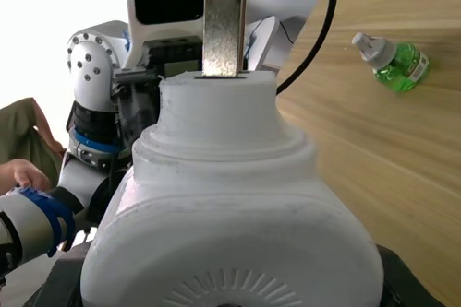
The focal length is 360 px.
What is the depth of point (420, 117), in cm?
34.4
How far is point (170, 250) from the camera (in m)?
0.060
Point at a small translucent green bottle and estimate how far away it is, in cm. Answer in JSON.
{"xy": [400, 65], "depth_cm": 35.8}
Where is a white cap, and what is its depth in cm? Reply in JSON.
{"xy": [377, 50], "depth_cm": 35.2}
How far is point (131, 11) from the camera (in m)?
0.187
